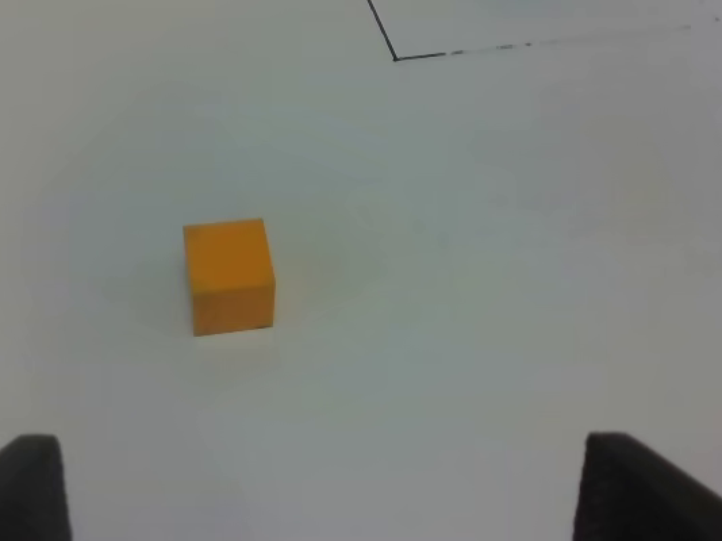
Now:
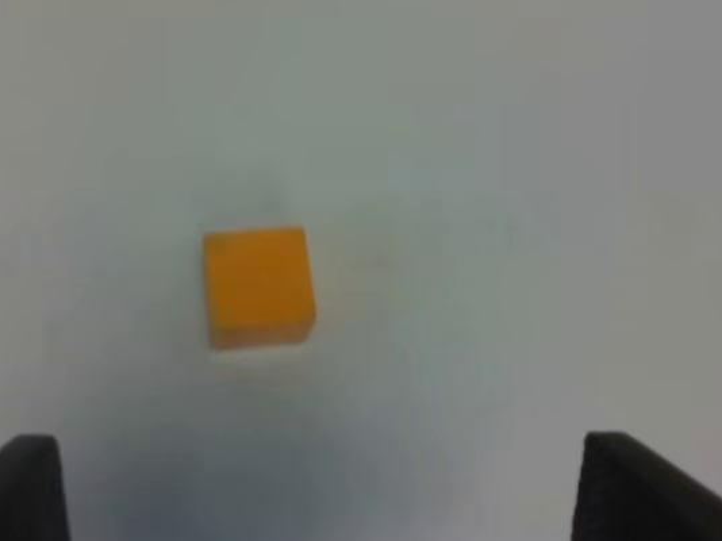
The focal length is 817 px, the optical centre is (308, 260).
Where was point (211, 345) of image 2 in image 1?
[193, 333]
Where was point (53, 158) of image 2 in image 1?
[59, 206]
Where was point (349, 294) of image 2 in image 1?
[309, 287]
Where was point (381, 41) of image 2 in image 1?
[324, 112]
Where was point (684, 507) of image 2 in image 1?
on the gripper
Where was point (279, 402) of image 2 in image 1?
[253, 370]
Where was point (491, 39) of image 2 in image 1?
[413, 106]
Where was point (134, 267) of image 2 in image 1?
[127, 277]
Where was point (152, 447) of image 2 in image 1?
[144, 410]
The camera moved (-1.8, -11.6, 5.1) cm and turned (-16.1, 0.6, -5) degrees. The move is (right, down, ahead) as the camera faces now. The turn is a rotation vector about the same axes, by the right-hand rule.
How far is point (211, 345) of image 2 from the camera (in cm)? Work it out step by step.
In image 1: (193, 333)
Lens distortion: small
Corrected for the turn = (193, 333) rotated by (16.1, -0.6, 5) degrees = (186, 90)
Shift in y = 90 − 345 = -255 px
Pixels from centre = 90 − 260 = -170 px
Depth = (focal length × move down − pixels from centre × move ahead) / shift = (817 × (-11.6) − (-170) × 5.1) / (-255) = (-9477.2 − (-867)) / (-255) = -8610.2 / (-255) = 33.8 cm
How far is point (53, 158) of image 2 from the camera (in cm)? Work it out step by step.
In image 1: (59, 206)
Lens distortion: small
Corrected for the turn = (59, 206) rotated by (16.1, -0.6, 5) degrees = (50, -60)
Shift in y = -60 − 158 = -218 px
Pixels from centre = -60 − 260 = -320 px
Depth = (focal length × move down − pixels from centre × move ahead) / shift = (817 × (-11.6) − (-320) × 5.1) / (-218) = (-9477.2 − (-1632)) / (-218) = -7845.2 / (-218) = 36.0 cm
